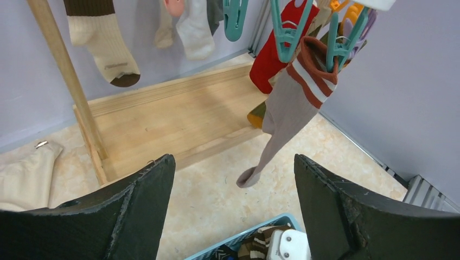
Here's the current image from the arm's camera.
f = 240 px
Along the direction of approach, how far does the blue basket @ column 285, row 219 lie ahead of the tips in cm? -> around 8.7 centimetres
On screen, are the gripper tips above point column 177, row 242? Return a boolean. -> true
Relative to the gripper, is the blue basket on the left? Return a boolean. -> false
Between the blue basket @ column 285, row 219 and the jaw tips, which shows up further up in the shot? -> the jaw tips
